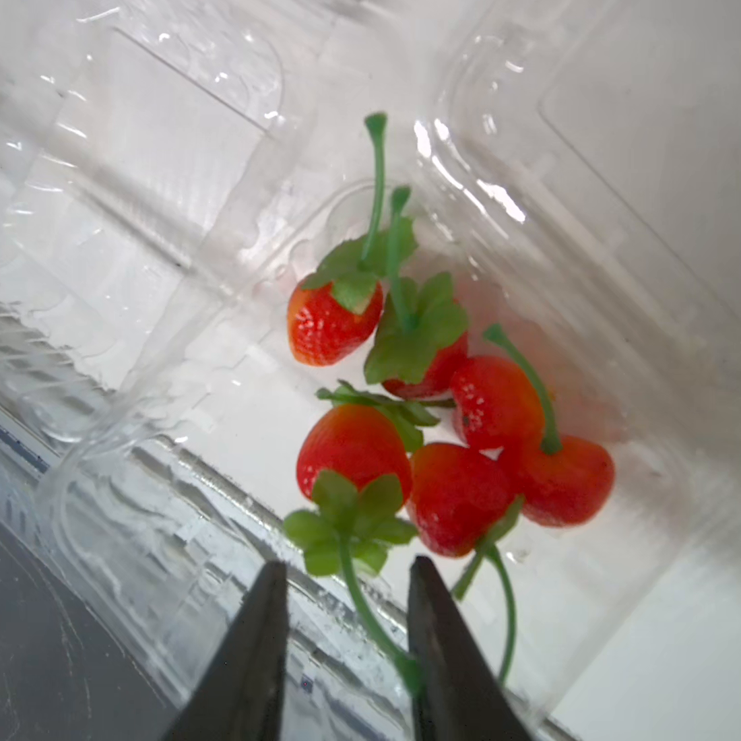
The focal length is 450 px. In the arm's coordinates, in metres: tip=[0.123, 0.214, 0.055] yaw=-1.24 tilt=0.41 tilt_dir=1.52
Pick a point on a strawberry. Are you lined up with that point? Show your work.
Strawberry: at (461, 498)
Spot straight below the gripper: (397, 455)
Error right in the image ≈ 0.022 m
Error up in the image ≈ 0.012 m, ignoring height (the point only appears below the landing spot because of the viewpoint)
Image right, in the arm's axes = (cos(yaw), sin(yaw)) = (cos(-1.24), sin(-1.24)) = (0.325, -0.946)
Image up, in the arm's axes = (-sin(yaw), cos(yaw)) = (0.946, 0.325)
Move = error right × image right + error up × image up = 0.022 × (0.325, -0.946) + 0.012 × (0.946, 0.325) = (0.019, -0.017) m
Goal = tip + move = (0.123, 0.214) + (0.019, -0.017) = (0.142, 0.197) m
Length of the move = √(0.019² + (-0.017)²) = 0.025 m
Lined up (within 0.02 m)? 0.025 ≥ 0.02, so no
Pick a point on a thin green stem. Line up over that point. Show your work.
Thin green stem: at (552, 444)
Spot straight below the gripper: (397, 455)
Error right in the image ≈ 0.040 m
Error up in the image ≈ 0.021 m
Image right, in the arm's axes = (cos(yaw), sin(yaw)) = (cos(-1.24), sin(-1.24)) = (0.325, -0.946)
Image up, in the arm's axes = (-sin(yaw), cos(yaw)) = (0.946, 0.325)
Move = error right × image right + error up × image up = 0.040 × (0.325, -0.946) + 0.021 × (0.946, 0.325) = (0.033, -0.031) m
Goal = tip + move = (0.123, 0.214) + (0.033, -0.031) = (0.156, 0.183) m
Length of the move = √(0.033² + (-0.031)²) = 0.045 m
Already lined up (within 0.02 m)? 0.045 ≥ 0.02, so no
